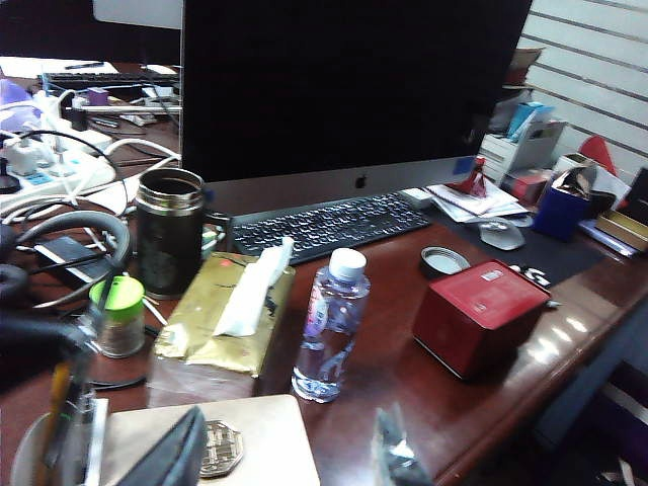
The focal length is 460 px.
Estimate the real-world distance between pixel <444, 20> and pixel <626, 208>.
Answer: ~70 centimetres.
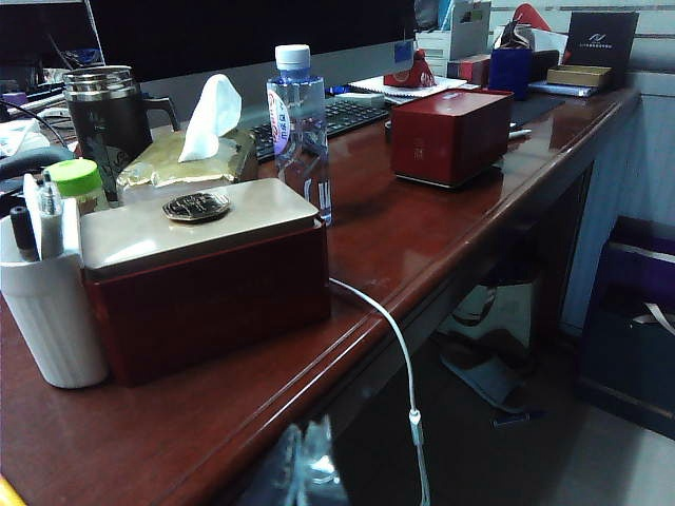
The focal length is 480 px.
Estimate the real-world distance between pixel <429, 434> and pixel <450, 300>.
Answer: ~87 centimetres.
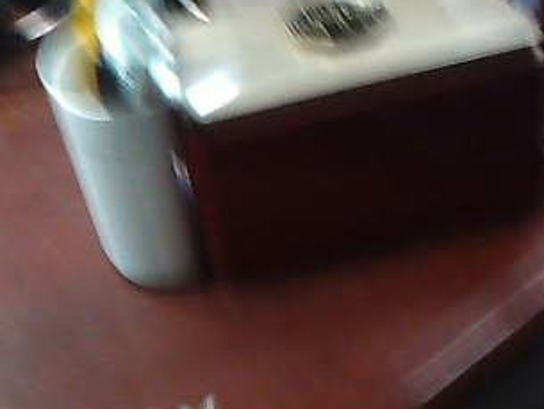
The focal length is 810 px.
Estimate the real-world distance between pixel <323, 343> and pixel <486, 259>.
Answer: ~8 centimetres.
